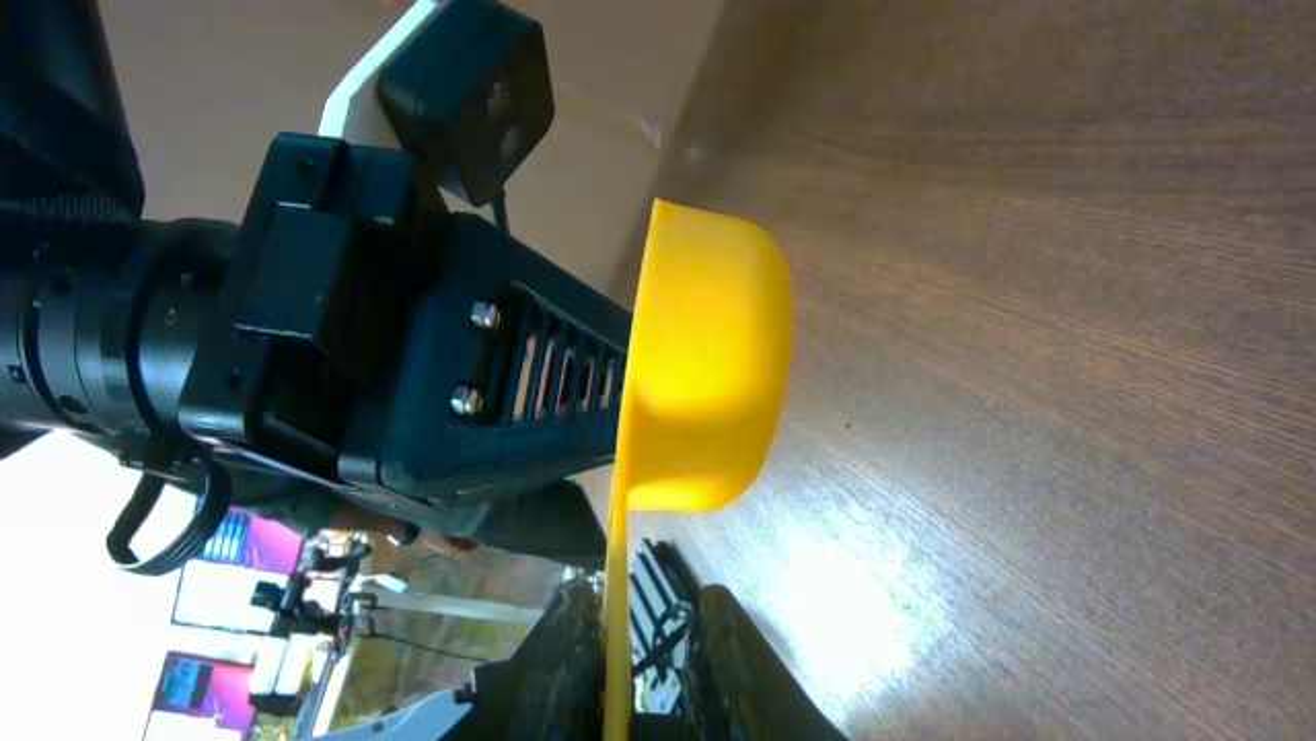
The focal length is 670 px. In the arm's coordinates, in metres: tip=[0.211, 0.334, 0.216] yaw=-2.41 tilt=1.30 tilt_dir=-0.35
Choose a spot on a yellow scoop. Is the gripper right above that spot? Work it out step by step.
Yellow scoop: at (710, 330)
Where the gripper would land: right of the image
Gap right in the image ≈ 0.007 m, after correcting for the viewing angle (in raw pixels, the point is left of the landing spot)
Gap up in the image ≈ 0.049 m
Image right, in the arm's axes = (cos(yaw), sin(yaw)) = (cos(-2.41), sin(-2.41)) = (-0.744, -0.668)
Image up, in the arm's axes = (-sin(yaw), cos(yaw)) = (0.668, -0.744)
Move = gap right * image right + gap up * image up = 0.007 * (-0.744, -0.668) + 0.049 * (0.668, -0.744) = (0.028, -0.041) m
New position = tip + move = (0.211, 0.334) + (0.028, -0.041) = (0.239, 0.293) m
Length of the move = sqrt(0.028^2 + (-0.041)^2) = 0.050 m
Lined up (within 0.02 m)? 0.050 >= 0.02, so no
